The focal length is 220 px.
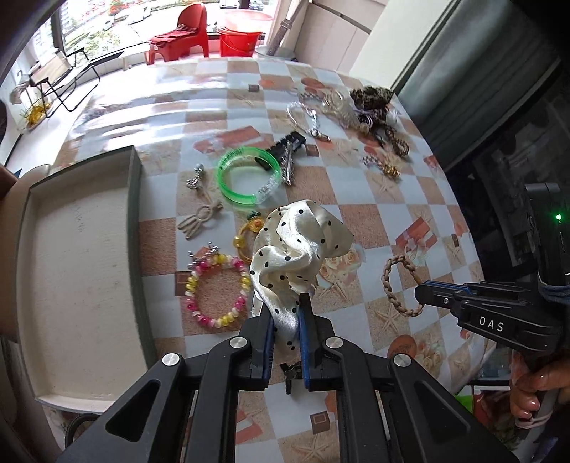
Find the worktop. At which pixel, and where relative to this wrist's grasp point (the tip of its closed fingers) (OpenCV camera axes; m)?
(392, 199), offset (0.163, -0.103, 0.179)

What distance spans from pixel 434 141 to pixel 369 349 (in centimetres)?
67.8

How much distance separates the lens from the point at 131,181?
19.1 centimetres

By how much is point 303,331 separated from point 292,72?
1.625 ft

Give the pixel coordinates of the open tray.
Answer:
(78, 256)

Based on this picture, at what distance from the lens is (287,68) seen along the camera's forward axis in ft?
1.216

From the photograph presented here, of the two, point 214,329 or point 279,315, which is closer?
point 279,315

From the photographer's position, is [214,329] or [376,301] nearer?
[214,329]

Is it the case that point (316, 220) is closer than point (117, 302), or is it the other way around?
point (316, 220)

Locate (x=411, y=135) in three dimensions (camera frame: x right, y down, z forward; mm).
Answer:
(291, -252, 410)

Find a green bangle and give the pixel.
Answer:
[247, 175]

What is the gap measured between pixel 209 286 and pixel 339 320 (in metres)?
0.141

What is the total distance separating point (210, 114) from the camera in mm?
284

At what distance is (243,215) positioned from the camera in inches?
9.47

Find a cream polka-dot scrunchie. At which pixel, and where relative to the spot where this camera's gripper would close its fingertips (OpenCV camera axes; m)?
(297, 245), offset (0.005, -0.034, -0.029)

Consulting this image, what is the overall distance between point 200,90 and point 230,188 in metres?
0.227

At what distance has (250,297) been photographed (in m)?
0.209

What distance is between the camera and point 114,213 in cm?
19.7

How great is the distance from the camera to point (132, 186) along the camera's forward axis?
0.192 m

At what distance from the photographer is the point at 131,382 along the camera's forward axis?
0.478 ft

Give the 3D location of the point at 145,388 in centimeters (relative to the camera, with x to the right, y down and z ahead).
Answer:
(-4.4, 4.5, 4.6)
